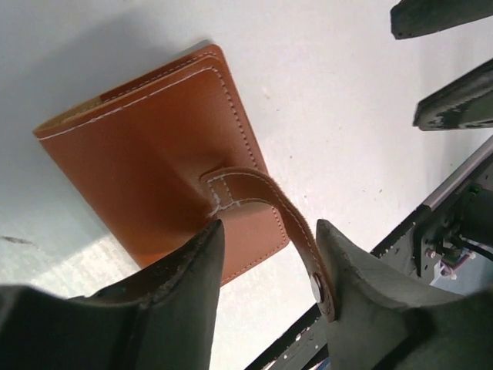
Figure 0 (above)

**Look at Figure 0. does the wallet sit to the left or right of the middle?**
Left.

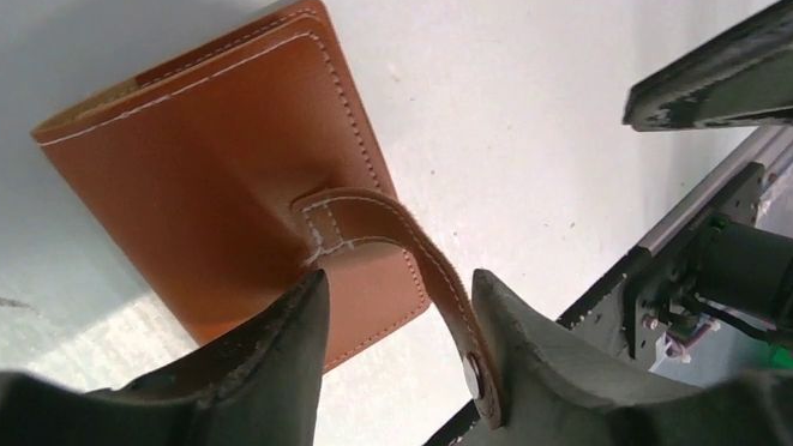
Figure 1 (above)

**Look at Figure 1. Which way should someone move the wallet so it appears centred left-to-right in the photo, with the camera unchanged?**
Right.

